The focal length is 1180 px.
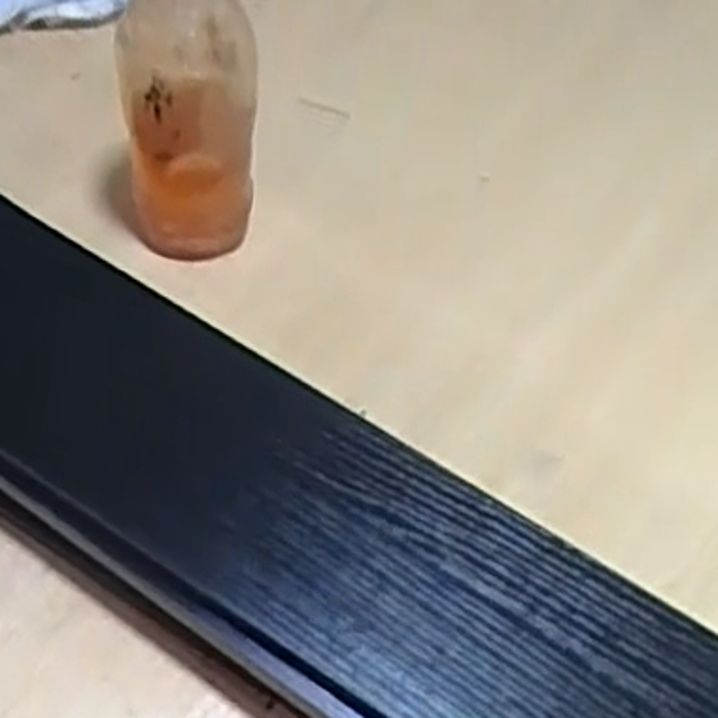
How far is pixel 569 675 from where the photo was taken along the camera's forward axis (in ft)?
1.652

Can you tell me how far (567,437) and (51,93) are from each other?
0.409 m

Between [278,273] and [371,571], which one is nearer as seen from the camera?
[371,571]

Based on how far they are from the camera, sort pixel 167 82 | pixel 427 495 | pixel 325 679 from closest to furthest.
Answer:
pixel 325 679
pixel 427 495
pixel 167 82

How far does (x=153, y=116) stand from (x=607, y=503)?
12.31 inches

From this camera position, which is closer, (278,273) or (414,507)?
(414,507)

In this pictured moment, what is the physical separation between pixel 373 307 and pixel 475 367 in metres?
0.068

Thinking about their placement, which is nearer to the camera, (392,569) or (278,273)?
(392,569)

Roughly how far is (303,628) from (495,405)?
0.686ft

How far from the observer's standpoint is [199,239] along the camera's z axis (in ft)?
2.255

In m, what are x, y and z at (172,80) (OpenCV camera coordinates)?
(-0.097, -0.145, 0.623)

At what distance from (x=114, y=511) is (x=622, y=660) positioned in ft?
0.773

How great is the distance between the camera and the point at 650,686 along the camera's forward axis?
1.646 ft

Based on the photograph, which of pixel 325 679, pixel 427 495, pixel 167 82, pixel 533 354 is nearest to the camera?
pixel 325 679

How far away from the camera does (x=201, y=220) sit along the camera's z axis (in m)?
0.660

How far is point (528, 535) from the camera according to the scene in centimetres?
54.3

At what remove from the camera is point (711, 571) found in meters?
0.612

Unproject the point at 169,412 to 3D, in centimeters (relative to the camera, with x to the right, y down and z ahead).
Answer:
(-9.5, 2.7, 58.4)

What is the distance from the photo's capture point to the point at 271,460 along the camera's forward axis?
56.4 centimetres

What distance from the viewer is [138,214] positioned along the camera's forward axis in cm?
70.0

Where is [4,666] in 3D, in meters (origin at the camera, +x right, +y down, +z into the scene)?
(-0.169, 0.146, 0.545)

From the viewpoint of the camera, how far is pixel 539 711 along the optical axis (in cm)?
49.2

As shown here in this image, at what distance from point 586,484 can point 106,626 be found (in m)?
0.263
